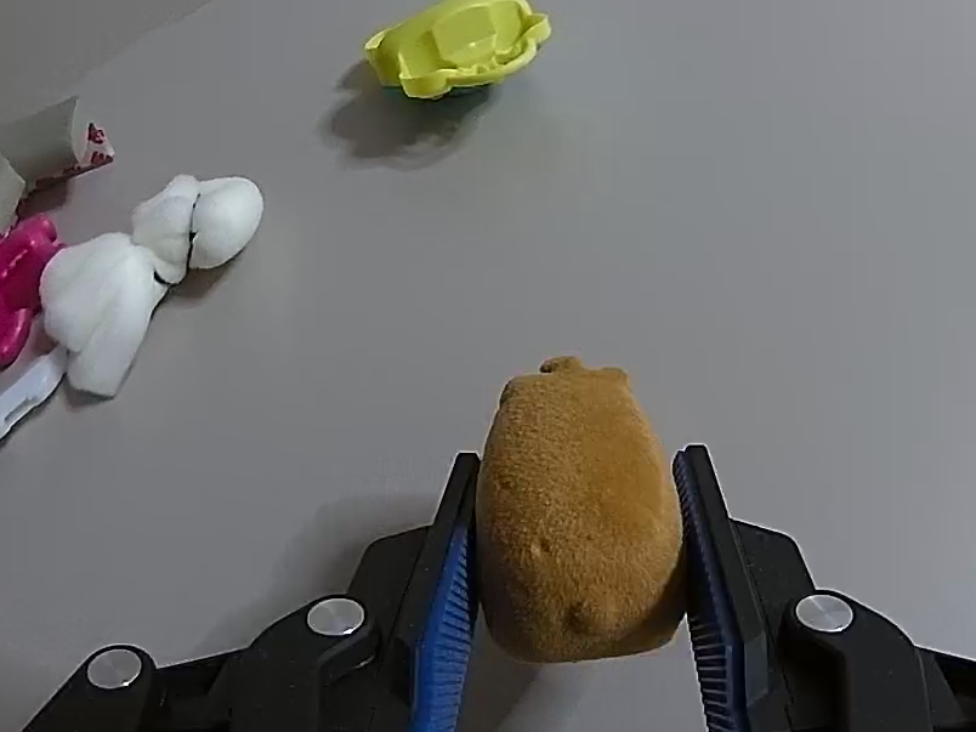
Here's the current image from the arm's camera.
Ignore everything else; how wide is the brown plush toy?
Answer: 27 mm
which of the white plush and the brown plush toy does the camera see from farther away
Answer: the white plush
